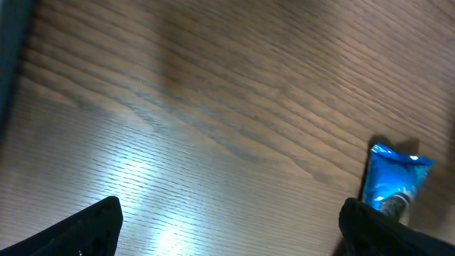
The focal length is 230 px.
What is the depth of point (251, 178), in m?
0.220
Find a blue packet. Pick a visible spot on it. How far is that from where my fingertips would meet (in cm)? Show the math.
Where the fingertips would meet: at (227, 210), depth ~ 9.5 cm
Blue packet: at (397, 173), depth ~ 22.5 cm
Forward = object depth - fingertip depth = 22.5 - 9.5 = 13.0 cm
Right of the fingertips ~ 16.6 cm
Down from the fingertips ~ 1.1 cm
Total distance = sqrt(forward**2 + right**2 + down**2) = sqrt(13.0**2 + 16.6**2 + 1.1**2) = 21.1 cm
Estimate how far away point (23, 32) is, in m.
0.163
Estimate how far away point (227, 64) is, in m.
0.194
